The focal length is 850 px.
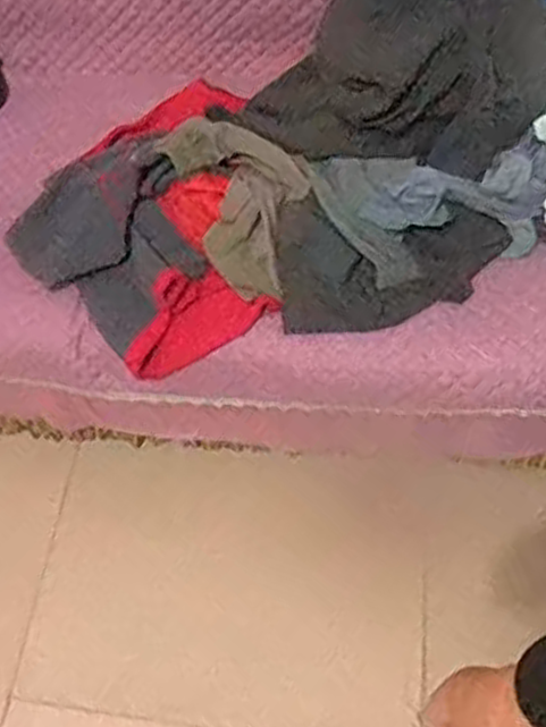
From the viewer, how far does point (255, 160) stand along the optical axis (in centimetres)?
121.5

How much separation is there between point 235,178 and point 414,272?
0.286m

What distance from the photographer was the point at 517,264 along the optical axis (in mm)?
1192

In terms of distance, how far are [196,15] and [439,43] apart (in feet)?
1.500

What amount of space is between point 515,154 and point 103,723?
98.4 centimetres

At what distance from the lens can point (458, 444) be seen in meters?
1.269

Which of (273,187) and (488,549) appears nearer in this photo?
(273,187)

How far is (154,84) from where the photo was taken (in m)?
1.467

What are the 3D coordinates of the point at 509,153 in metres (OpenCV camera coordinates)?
(0.314, -0.282, 1.159)

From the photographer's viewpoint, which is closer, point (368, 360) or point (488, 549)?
point (368, 360)

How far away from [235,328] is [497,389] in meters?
0.362

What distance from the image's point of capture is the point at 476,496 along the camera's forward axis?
56.71 inches

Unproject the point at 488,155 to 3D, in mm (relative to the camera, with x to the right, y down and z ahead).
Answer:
(288, -280, 1161)

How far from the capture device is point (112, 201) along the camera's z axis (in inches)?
49.47

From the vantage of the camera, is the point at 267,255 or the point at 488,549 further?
the point at 488,549

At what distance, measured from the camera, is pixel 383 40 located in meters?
1.163

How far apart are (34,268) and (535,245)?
720mm

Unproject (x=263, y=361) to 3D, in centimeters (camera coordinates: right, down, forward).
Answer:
(-1.4, -0.4, 119.8)

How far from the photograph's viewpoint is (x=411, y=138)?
1.207m

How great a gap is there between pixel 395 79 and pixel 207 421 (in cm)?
56.5

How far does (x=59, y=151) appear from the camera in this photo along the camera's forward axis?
4.683ft
